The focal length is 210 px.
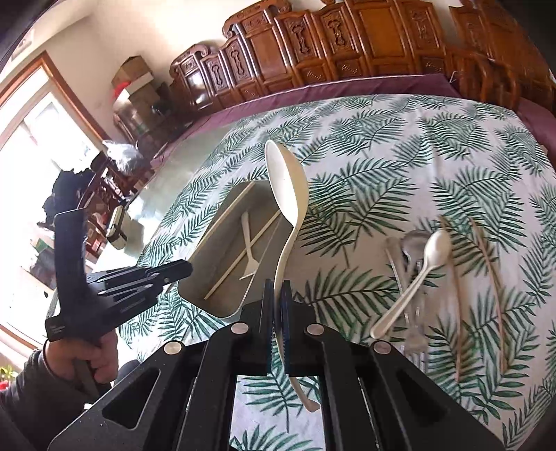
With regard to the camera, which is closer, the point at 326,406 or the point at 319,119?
the point at 326,406

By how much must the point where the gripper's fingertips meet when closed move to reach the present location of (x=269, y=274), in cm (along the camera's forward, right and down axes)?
(11.6, -1.0, 1.0)

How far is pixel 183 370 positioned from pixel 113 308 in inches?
4.65

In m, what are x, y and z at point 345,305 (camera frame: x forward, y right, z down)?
(0.223, 0.078, 0.080)

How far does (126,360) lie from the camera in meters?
0.30

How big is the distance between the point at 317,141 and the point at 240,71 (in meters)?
1.22

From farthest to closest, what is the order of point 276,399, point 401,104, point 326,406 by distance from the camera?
point 401,104
point 276,399
point 326,406

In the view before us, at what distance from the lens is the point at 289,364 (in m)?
0.07

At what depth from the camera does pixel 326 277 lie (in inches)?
9.94

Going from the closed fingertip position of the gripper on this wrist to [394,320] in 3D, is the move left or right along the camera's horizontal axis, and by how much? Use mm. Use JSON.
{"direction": "right", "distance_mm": 123}

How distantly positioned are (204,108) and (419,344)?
6.362ft

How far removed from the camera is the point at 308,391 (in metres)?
0.18

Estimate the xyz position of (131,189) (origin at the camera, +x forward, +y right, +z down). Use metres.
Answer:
(1.340, -1.111, -0.345)

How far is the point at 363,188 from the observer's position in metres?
0.30

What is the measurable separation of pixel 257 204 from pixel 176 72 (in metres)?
1.83

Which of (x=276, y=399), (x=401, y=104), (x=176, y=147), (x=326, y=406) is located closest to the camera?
(x=326, y=406)

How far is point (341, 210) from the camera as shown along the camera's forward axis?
0.30m

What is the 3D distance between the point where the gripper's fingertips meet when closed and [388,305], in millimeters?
146

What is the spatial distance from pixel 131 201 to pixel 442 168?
41.67 inches

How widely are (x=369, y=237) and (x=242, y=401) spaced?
260 millimetres

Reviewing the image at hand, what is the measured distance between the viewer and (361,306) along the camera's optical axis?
21.4cm

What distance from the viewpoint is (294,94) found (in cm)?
98.9

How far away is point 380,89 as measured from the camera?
699 millimetres

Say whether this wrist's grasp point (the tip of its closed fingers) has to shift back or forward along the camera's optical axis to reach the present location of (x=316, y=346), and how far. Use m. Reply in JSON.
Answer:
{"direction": "back", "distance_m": 0.057}

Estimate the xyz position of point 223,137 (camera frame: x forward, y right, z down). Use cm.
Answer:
(67.6, -18.4, -33.7)

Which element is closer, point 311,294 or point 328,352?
point 328,352
